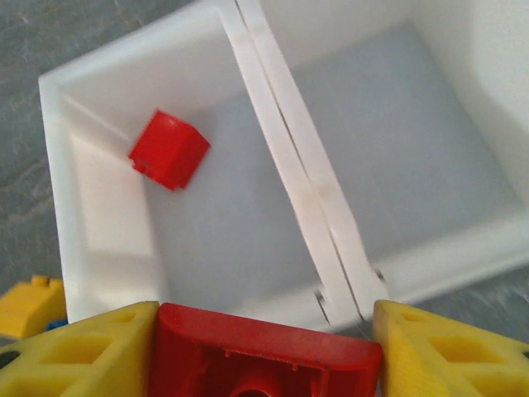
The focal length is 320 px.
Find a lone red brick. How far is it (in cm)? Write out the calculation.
Pixel: (169, 149)
Edges: (152, 179), (186, 122)
Size in the image = √((186 − 152)² + (179 − 122)²) = 66 px
Actual size ≈ 4.2 cm
Distance from the camera = focal length × actual size ÷ size in the image = 320 × 4.2 ÷ 66 = 20.4 cm
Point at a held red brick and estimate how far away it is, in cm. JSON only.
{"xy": [264, 356], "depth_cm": 7.0}
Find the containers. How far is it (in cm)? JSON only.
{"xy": [289, 165], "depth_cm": 13.7}
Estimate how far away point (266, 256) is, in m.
0.207
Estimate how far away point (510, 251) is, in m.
0.146
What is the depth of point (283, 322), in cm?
15.7
